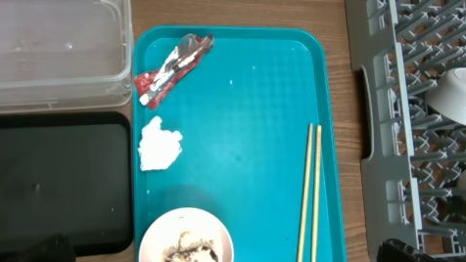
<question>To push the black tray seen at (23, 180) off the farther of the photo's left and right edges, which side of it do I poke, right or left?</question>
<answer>Left</answer>
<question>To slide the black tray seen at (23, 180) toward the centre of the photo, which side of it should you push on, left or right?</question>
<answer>Left</answer>
